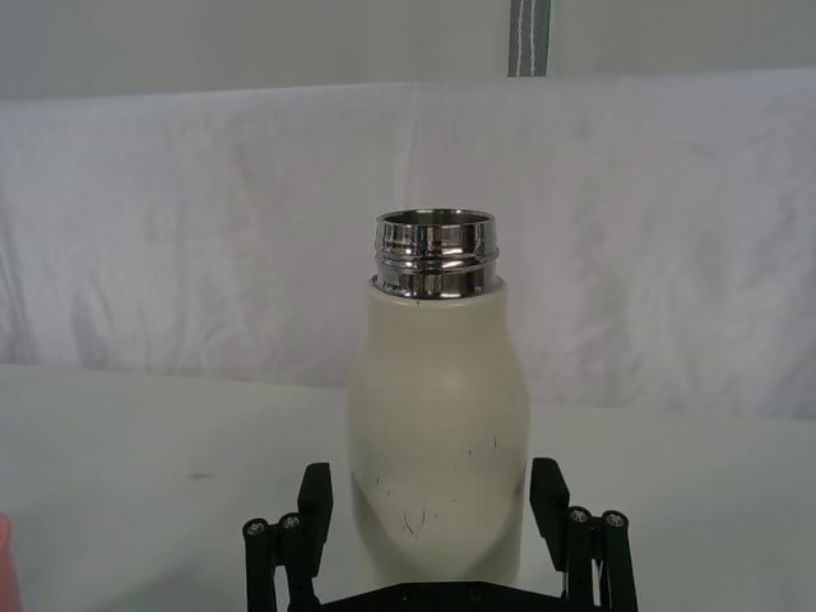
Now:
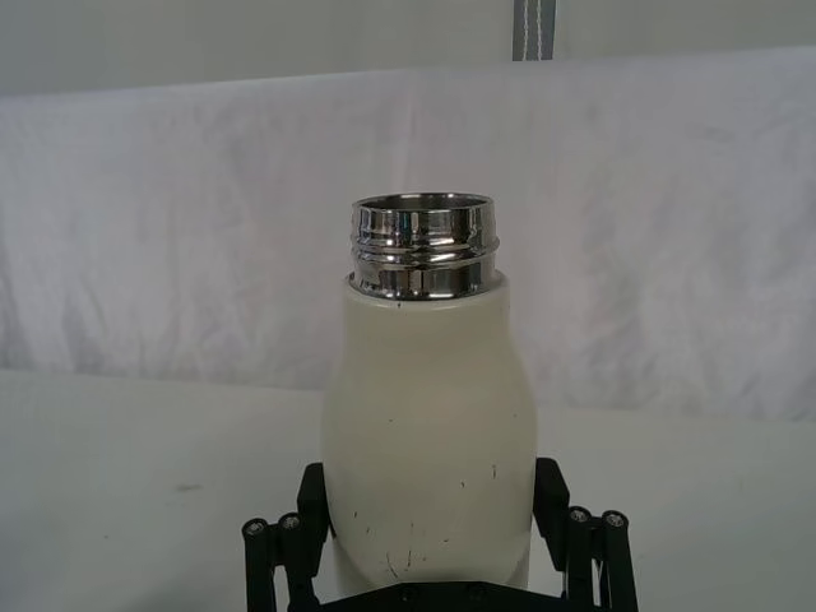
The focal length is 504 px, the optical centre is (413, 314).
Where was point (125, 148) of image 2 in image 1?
[135, 152]
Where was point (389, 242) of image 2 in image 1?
[408, 251]
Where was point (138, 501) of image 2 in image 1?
[153, 489]
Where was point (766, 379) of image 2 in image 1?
[745, 379]
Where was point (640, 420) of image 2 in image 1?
[626, 416]
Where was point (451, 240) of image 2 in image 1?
[460, 250]
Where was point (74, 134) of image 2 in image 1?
[85, 137]
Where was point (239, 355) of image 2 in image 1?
[242, 352]
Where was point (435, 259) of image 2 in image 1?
[446, 265]
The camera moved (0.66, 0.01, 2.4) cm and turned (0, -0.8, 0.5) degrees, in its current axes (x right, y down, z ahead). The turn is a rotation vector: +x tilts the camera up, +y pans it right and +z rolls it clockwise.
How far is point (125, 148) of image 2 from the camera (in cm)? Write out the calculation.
In image 1: (135, 152)
Lens distortion: small
With the camera's turn undone = (135, 152) rotated by (0, 0.8, -0.5) degrees = (143, 156)
Shift in x = 143 - 125 = 18 px
Pixels from centre = 143 - 413 = -270 px
Depth = (focal length × move right - pixels from centre × move ahead) / shift = (504 × 0.66 - (-270) × 2.4) / 18 = (332.64 - (-648)) / 18 = 980.64 / 18 = 54.5 cm
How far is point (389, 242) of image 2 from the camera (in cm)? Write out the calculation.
In image 1: (408, 251)
Lens distortion: small
With the camera's turn undone = (408, 251) rotated by (0, 0.8, -0.5) degrees = (414, 251)
Shift in x = 414 - 389 = 25 px
Pixels from centre = 414 - 413 = 1 px
Depth = (focal length × move right - pixels from centre × move ahead) / shift = (504 × 0.66 - 1 × 2.4) / 25 = (332.64 - 2.4) / 25 = 330.24 / 25 = 13.2 cm
